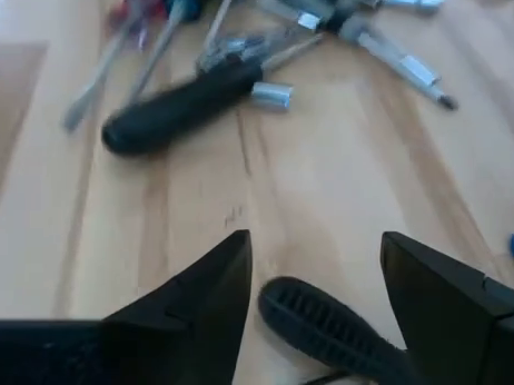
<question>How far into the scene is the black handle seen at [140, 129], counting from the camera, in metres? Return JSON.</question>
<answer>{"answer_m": 0.198}</answer>
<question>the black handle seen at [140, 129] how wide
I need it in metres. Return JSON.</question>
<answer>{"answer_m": 0.027}</answer>
